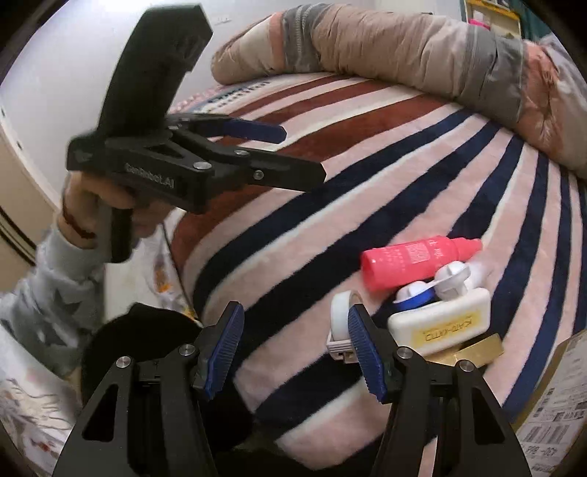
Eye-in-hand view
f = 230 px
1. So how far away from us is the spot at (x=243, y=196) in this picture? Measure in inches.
Around 10.2 in
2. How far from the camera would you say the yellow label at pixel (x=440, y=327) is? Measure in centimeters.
Around 12.0 cm
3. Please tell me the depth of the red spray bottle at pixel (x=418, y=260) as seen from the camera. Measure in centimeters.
Around 14.5 cm
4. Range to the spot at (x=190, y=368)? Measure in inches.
Around 2.6 in
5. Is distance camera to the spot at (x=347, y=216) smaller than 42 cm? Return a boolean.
True
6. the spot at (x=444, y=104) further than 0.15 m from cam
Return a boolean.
True
